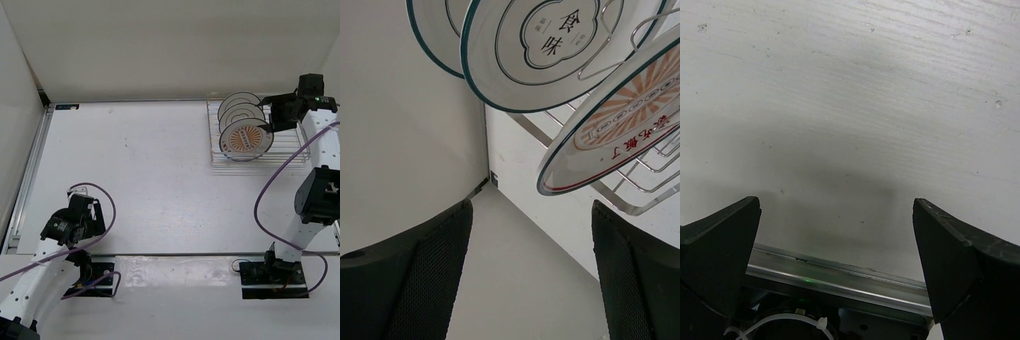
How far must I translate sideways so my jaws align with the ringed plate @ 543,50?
0.5 centimetres right
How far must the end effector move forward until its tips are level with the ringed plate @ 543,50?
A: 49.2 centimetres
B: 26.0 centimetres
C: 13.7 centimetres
C
